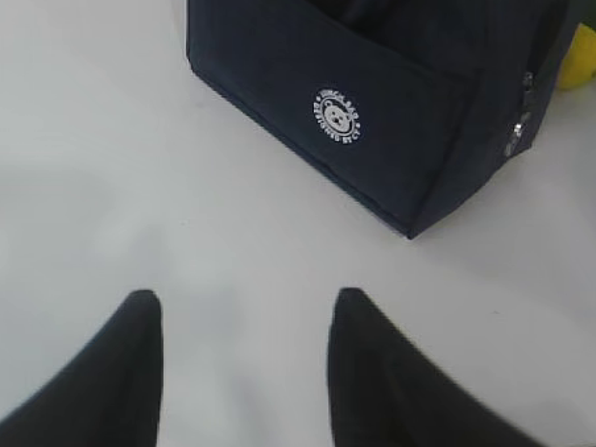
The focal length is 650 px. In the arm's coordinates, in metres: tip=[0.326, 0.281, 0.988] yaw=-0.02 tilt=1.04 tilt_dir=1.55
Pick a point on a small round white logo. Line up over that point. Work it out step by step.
Small round white logo: pixel (338, 118)
Spot straight below the gripper: below the image
Gap right in the image ≈ 0.055 m
Gap up in the image ≈ 0.205 m
Image right, in the arm's axes = (cos(yaw), sin(yaw)) = (cos(-0.02), sin(-0.02)) = (1.000, -0.020)
Image up, in the arm's axes = (-sin(yaw), cos(yaw)) = (0.020, 1.000)
Move = gap right · image right + gap up · image up = 0.055 · (1.000, -0.020) + 0.205 · (0.020, 1.000) = (0.059, 0.204) m
Goal = tip + move = (0.326, 0.281) + (0.059, 0.204) = (0.385, 0.485) m
Length of the move = √(0.059² + 0.204²) = 0.212 m
Lined up to begin with (within 0.02 m)? 0.212 ≥ 0.02, so no
